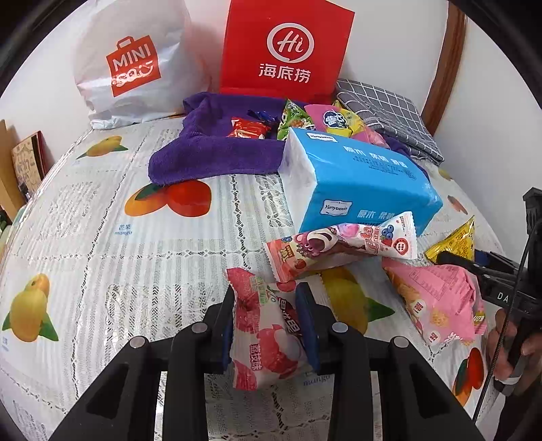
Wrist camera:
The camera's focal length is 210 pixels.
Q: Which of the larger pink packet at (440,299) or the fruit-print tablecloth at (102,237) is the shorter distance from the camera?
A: the larger pink packet
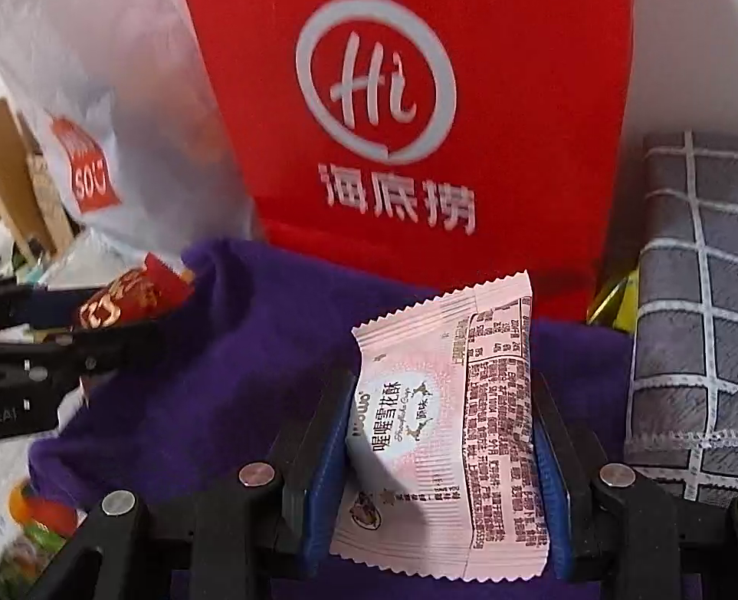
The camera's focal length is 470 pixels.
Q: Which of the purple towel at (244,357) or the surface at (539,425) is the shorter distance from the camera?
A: the surface at (539,425)
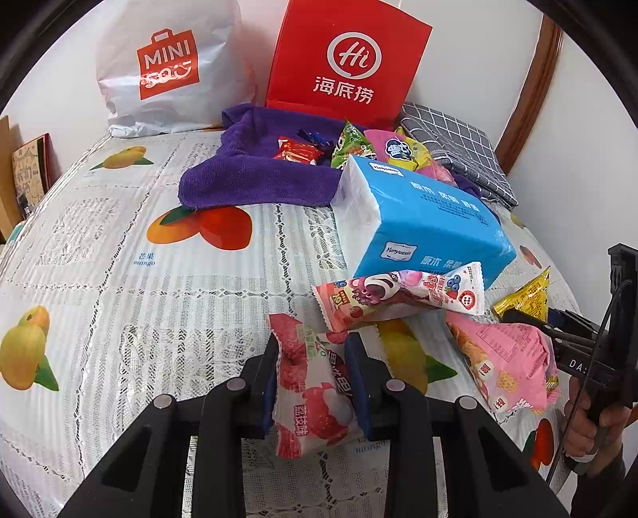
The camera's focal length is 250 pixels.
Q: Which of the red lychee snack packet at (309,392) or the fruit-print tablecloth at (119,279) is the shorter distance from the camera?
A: the red lychee snack packet
